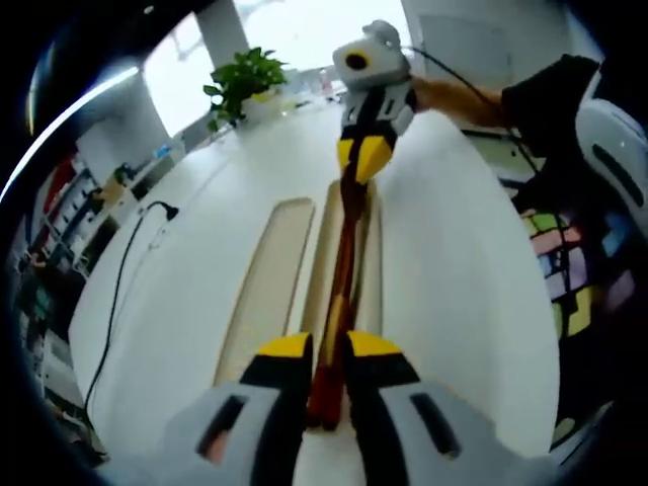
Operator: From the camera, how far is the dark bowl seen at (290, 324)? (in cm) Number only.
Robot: Not in frame.
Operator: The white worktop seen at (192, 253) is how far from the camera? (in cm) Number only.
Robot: 25.8
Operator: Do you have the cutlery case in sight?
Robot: Yes.
